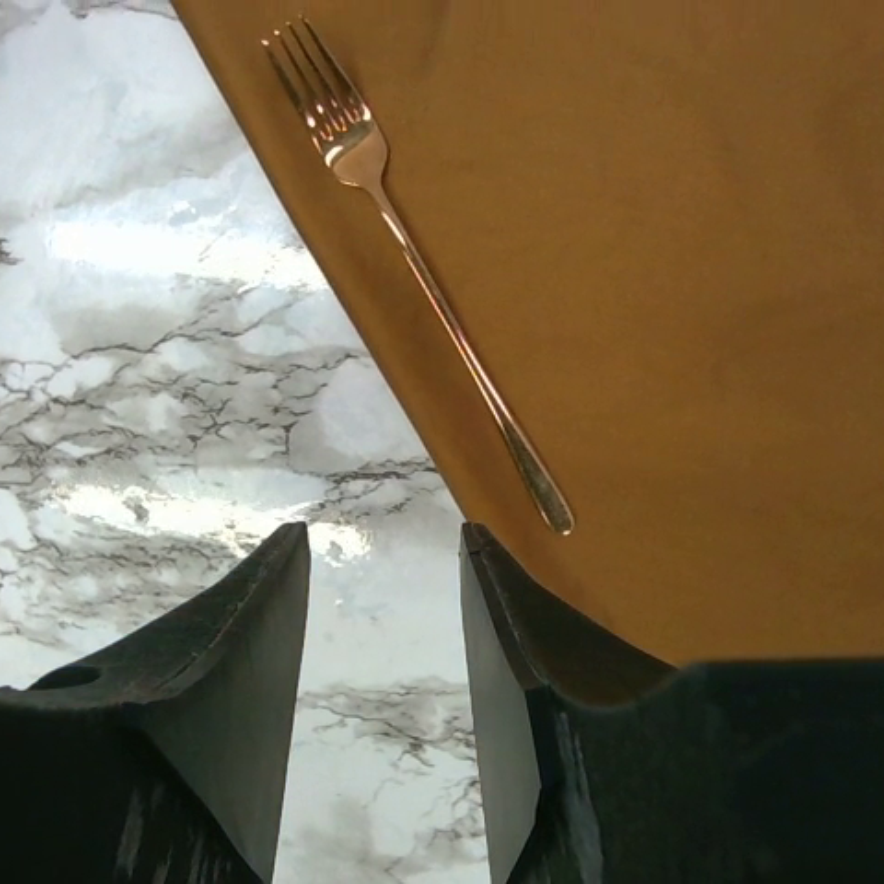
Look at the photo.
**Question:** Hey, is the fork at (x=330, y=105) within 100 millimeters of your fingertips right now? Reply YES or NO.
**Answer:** NO.

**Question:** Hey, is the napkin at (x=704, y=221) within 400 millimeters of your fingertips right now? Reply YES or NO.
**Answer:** YES.

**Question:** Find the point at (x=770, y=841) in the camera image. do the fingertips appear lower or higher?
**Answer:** Higher.

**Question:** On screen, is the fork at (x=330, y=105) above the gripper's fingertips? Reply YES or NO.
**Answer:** YES.

